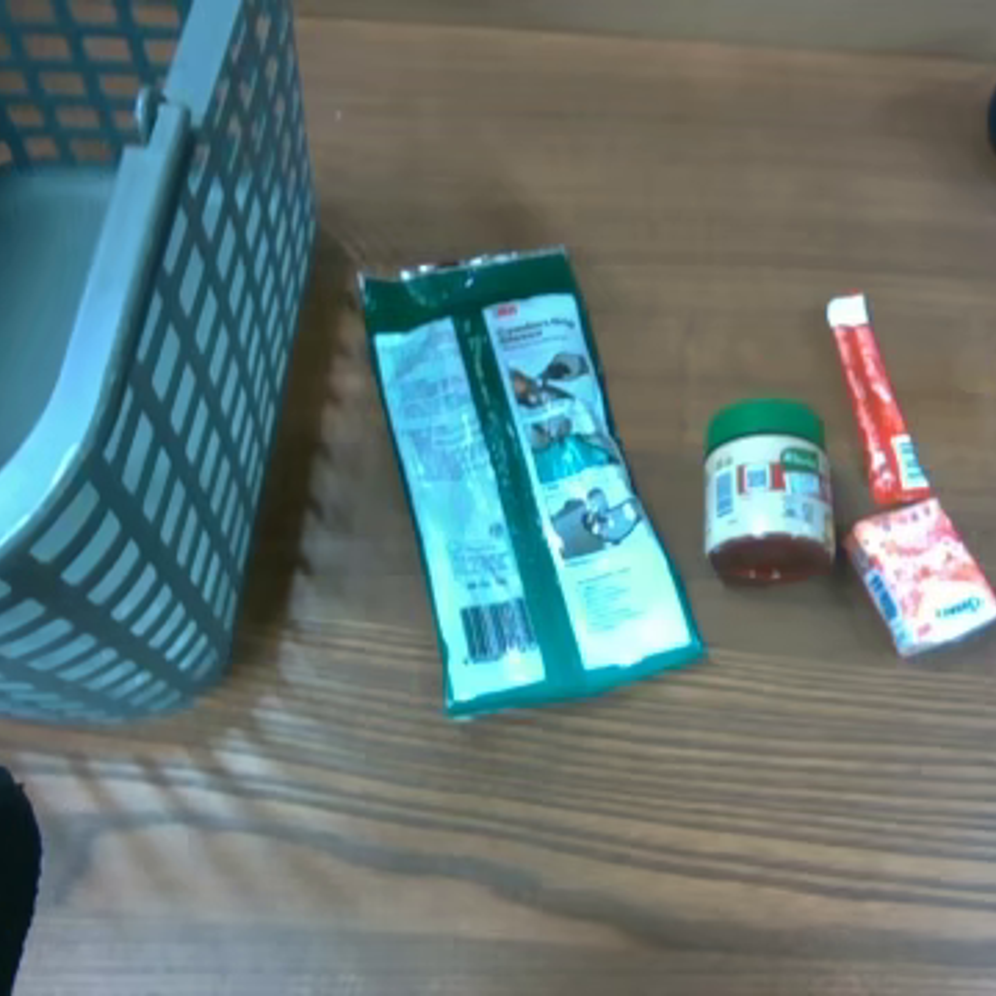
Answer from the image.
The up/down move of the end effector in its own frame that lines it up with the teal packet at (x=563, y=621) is 19.5 centimeters down.
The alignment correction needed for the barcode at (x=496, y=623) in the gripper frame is 2.6 centimeters left and 19.5 centimeters down.
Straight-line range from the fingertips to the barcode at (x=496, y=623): 38.1 centimeters.
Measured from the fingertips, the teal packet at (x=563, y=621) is 38.3 centimeters away.
